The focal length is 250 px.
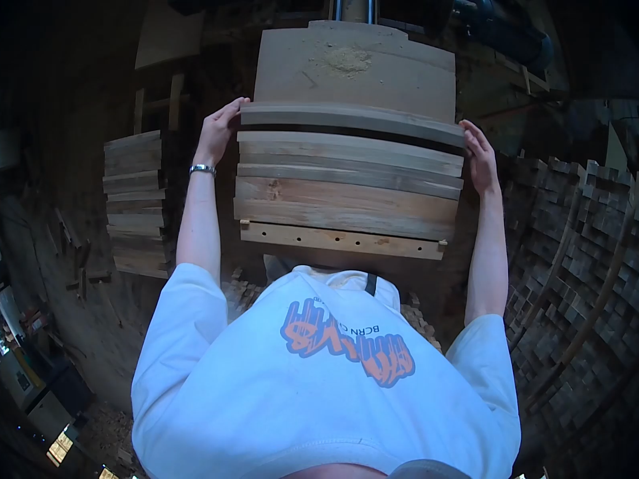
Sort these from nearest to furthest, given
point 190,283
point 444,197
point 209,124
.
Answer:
point 190,283, point 209,124, point 444,197

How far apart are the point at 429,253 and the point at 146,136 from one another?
3.994ft

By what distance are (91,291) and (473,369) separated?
279.2 cm

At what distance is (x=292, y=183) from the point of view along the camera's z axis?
47.4 cm

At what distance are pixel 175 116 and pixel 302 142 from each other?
1027 mm

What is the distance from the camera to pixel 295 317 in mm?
304

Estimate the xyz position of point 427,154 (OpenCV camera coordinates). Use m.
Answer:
(0.217, -0.171, 0.437)

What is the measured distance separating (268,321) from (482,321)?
33.0cm

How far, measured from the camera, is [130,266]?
1022mm

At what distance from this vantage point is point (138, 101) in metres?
0.978

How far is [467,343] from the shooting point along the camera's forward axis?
11.60 inches

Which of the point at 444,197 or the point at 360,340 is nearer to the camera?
the point at 360,340

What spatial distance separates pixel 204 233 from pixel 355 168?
29.8cm

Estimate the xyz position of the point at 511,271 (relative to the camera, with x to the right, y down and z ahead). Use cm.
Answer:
(91.1, 14.6, 89.2)

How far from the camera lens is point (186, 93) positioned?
0.985 m

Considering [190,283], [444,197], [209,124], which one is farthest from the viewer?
[444,197]

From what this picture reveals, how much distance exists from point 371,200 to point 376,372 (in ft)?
1.058

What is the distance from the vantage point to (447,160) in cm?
43.1

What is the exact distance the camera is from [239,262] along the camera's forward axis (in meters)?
1.422

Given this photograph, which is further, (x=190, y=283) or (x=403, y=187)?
(x=403, y=187)

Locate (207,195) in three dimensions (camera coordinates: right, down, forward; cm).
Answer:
(-19.2, -7.6, 38.7)

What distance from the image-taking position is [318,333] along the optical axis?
27.1cm

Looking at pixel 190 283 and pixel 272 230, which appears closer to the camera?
pixel 190 283
